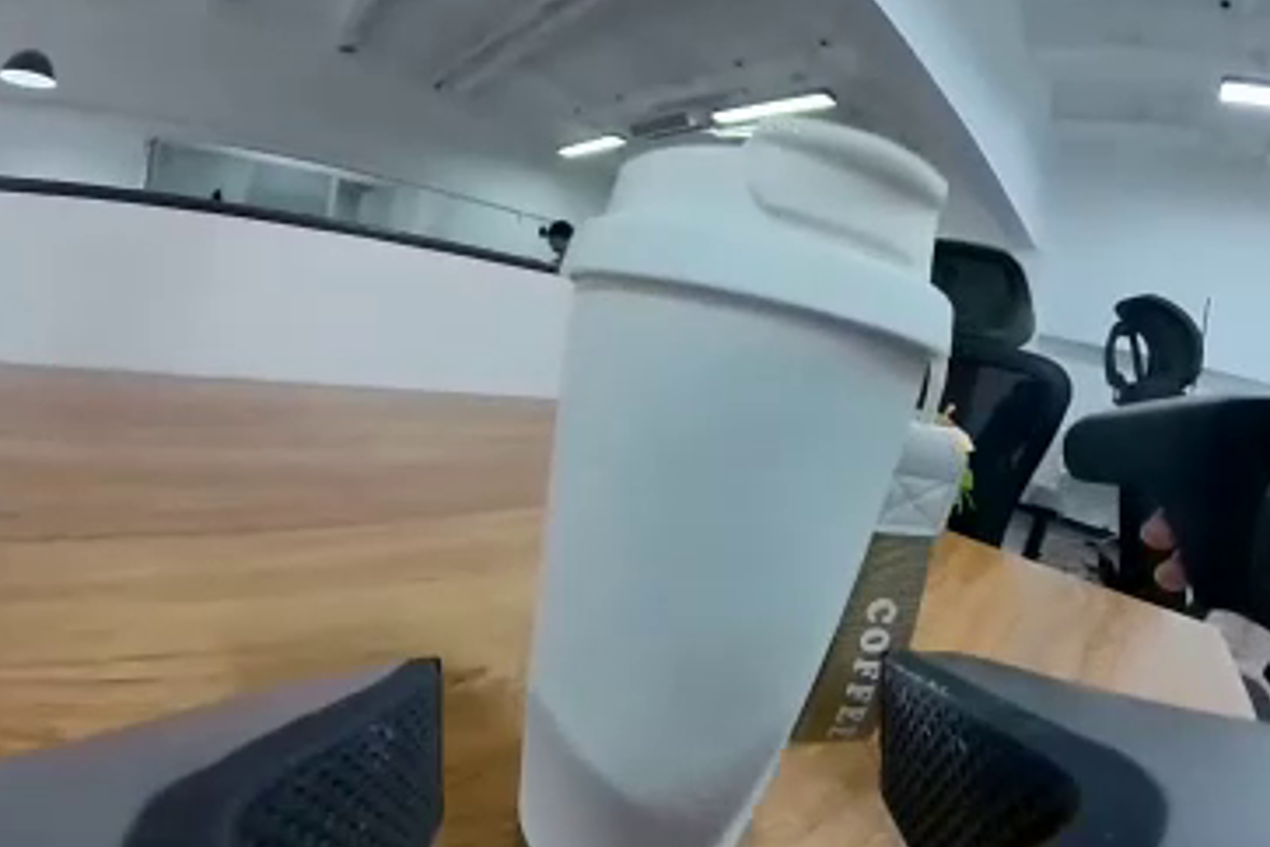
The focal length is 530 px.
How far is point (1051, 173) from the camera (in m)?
3.60
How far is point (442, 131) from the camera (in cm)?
584.8
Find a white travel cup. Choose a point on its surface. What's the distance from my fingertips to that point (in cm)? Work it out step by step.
Where the fingertips would meet: at (702, 651), depth ≈ 11.0 cm
White travel cup: at (757, 330), depth ≈ 8.3 cm
Forward = object depth − fingertip depth = 8.3 − 11.0 = -2.7 cm
Right of the fingertips ≈ 0.7 cm
Down from the fingertips ≈ -6.6 cm
Distance = √(forward² + right² + down²) = √((-2.7)² + 0.7² + (-6.6)²) = 7.2 cm
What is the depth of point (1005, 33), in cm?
244.2
